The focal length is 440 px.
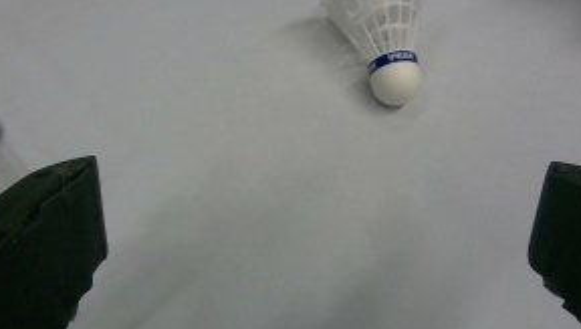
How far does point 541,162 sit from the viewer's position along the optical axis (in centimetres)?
22.5

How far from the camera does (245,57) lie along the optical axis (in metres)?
0.247

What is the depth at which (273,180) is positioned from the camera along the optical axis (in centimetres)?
20.5

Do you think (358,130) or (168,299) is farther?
(358,130)

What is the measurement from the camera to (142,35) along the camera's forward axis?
250mm

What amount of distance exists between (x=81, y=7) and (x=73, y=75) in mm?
57

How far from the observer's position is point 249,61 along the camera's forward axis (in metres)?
0.246

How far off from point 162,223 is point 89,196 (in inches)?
4.31

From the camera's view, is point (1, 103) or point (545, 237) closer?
point (545, 237)

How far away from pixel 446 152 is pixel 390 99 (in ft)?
0.127

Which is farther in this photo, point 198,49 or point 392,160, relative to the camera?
point 198,49

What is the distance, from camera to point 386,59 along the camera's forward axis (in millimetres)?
221

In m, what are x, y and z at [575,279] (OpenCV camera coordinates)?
(0.051, 0.020, 0.079)

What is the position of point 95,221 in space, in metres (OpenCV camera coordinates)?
(-0.038, 0.011, 0.084)

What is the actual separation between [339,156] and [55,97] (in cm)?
14.9

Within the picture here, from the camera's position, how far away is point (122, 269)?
176 mm

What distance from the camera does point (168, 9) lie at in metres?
0.264

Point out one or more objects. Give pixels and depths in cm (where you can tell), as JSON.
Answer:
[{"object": "shuttlecock", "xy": [378, 3], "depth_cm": 22.3}, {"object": "blue band", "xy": [394, 59]}]
